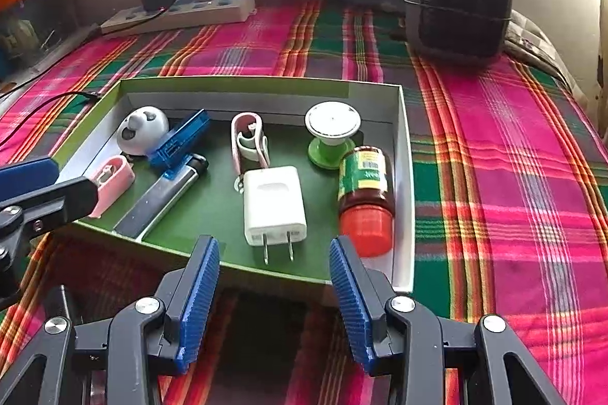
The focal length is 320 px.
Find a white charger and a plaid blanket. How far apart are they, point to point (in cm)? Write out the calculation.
White charger: at (274, 208), depth ≈ 16.7 cm
Plaid blanket: at (530, 231), depth ≈ 15.4 cm
Gap in the image plane ≈ 16.9 cm
Depth gap = 16.7 - 15.4 = 1.3 cm
Distance = √(gap in the image plane² + depth gap²) = √(16.9² + 1.3²) = 16.9 cm
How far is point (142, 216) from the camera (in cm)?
18.4
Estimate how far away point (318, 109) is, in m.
0.200
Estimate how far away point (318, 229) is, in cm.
17.8
